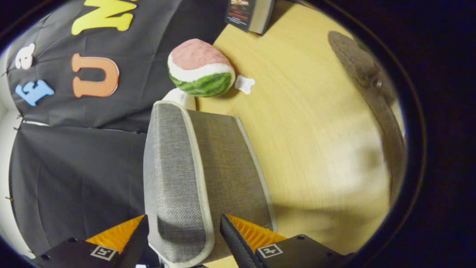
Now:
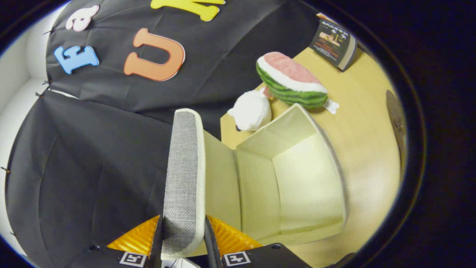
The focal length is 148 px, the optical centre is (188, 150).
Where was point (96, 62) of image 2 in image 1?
[51, 92]
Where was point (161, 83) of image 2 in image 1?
[108, 97]
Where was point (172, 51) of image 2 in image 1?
[105, 68]
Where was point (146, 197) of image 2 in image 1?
[126, 201]
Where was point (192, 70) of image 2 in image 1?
[129, 79]
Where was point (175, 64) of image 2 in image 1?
[113, 78]
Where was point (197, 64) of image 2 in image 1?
[132, 72]
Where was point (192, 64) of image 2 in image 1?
[127, 74]
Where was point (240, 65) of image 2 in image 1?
hidden
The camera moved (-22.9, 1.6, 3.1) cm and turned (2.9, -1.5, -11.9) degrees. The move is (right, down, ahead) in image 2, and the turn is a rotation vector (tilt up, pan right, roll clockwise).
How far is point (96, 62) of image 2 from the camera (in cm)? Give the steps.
In image 1: (51, 92)
Lens distortion: too large to triangulate
Depth by eye ≈ 58.9 cm
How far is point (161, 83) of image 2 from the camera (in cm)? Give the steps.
In image 1: (108, 97)
Lens distortion: too large to triangulate
Depth by eye ≈ 74.5 cm
